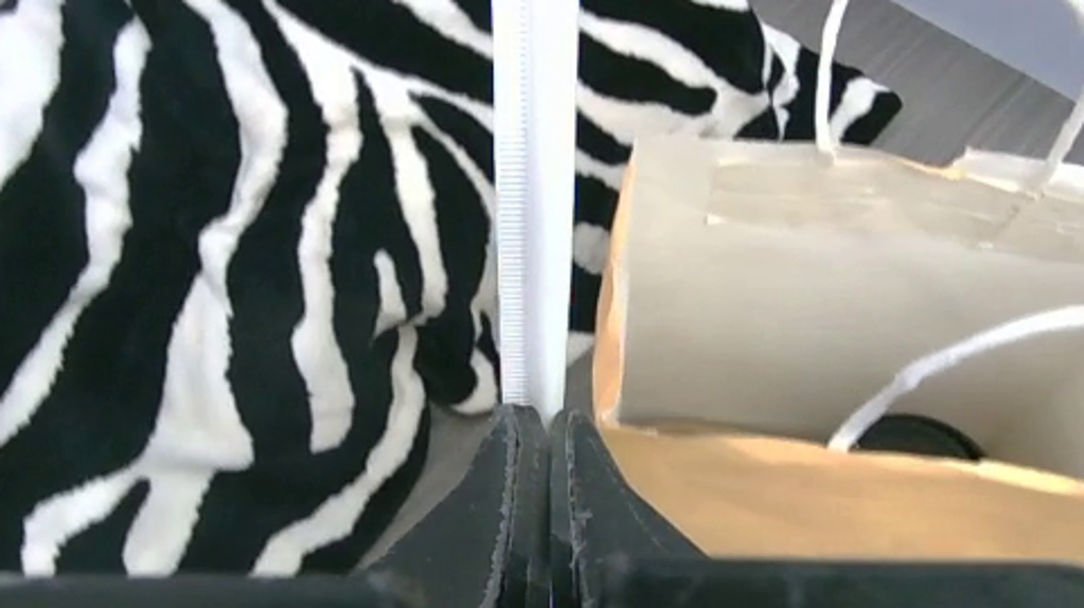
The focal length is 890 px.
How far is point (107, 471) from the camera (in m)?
0.411
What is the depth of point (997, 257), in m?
0.348
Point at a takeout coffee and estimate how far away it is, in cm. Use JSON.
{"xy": [916, 437], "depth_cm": 41.0}
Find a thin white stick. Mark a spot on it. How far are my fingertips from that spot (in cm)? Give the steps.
Where the fingertips would meet: at (547, 435), depth ≈ 14.9 cm
Thin white stick: at (535, 55), depth ≈ 11.5 cm
Ahead = object depth - fingertip depth = 11.5 - 14.9 = -3.4 cm
Right of the fingertips ≈ -0.1 cm
Down from the fingertips ≈ -5.4 cm
Distance = sqrt(ahead^2 + right^2 + down^2) = sqrt((-3.4)^2 + (-0.1)^2 + (-5.4)^2) = 6.4 cm
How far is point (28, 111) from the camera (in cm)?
41.3
